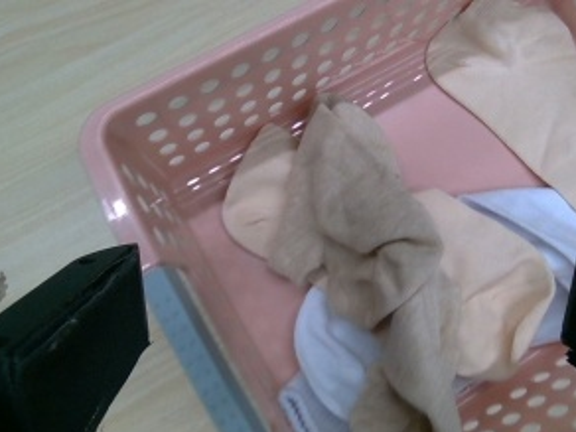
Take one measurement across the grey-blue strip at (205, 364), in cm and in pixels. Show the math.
True span ≈ 1.3 cm
Edges: (187, 374), (222, 355)
Apparent span = √((222 - 187)² + (374 - 355)²) = 40 px
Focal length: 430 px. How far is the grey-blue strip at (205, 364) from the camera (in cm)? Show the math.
Depth = focal length · true span / apparent span = 430 · 1.3 / 40 = 14.0 cm
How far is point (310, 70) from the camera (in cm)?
21.7
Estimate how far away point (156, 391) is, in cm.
22.9
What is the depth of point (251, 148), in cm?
23.6
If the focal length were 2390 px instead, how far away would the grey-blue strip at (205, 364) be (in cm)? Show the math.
Depth = focal length · true span / apparent span = 2390 · 1.3 / 40 = 77.7 cm
